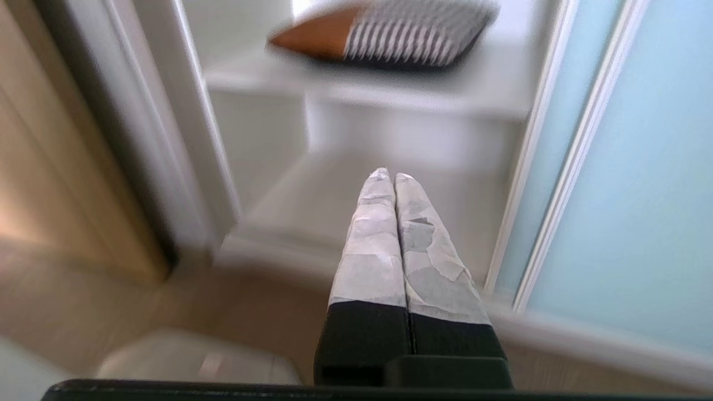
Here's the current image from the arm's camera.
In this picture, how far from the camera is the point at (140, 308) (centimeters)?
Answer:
102.2 centimeters from the camera.
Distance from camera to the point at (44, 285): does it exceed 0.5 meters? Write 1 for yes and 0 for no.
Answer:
1
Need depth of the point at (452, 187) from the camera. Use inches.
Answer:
Around 47.9 inches.
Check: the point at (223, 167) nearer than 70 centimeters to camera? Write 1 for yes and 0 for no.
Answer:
0
